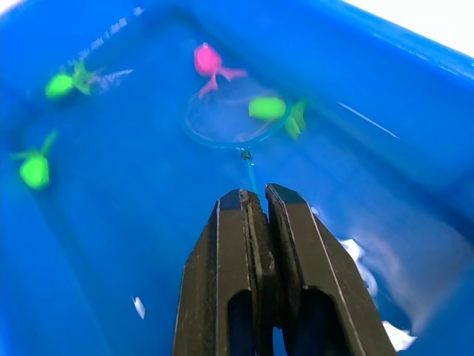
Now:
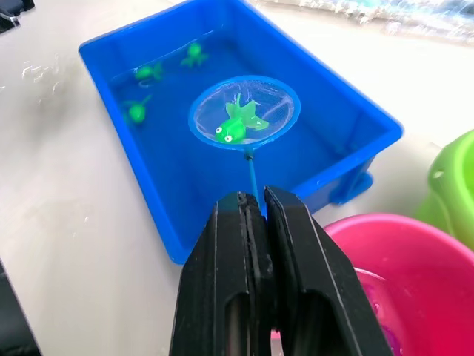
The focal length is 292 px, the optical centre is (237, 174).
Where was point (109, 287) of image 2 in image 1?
out of view
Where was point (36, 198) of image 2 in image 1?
out of view
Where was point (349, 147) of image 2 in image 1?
[461, 217]
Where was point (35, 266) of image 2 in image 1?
out of view
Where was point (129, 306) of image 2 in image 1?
out of view
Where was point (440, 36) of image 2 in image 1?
out of view
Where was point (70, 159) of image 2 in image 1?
out of view
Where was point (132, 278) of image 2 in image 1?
out of view
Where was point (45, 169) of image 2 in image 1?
out of view
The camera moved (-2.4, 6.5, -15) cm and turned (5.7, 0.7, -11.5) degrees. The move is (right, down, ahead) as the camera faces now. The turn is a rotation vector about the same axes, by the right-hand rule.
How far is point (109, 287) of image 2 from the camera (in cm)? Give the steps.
Match in image 1: out of view, so can't triangulate
Depth ≈ 24.7 cm
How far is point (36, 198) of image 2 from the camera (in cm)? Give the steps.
Match in image 1: out of view, so can't triangulate
Depth ≈ 31.2 cm
